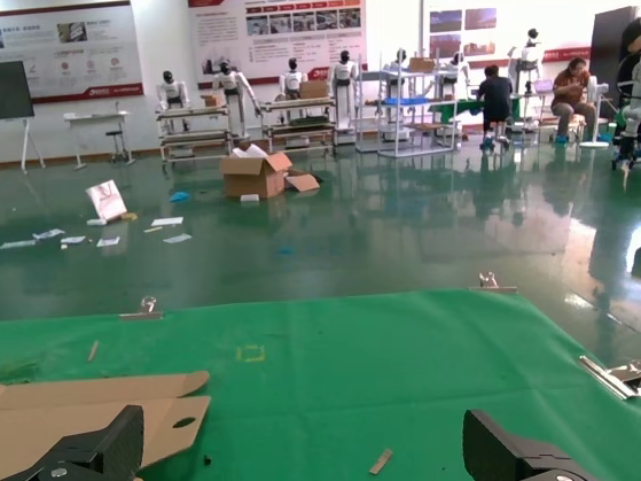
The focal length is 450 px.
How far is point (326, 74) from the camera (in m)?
6.628
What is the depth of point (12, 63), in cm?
647.6
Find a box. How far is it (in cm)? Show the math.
Position in the image: (247, 177)
Opposite edges: (224, 179), (283, 174)
Apparent span = √((283 - 224)² + (179 - 174)²) = 59 px
True span ≈ 60.0 cm
Depth = focal length × true span / apparent span = 450 × 60.0 / 59 = 457.6 cm
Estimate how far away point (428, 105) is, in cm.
644.3
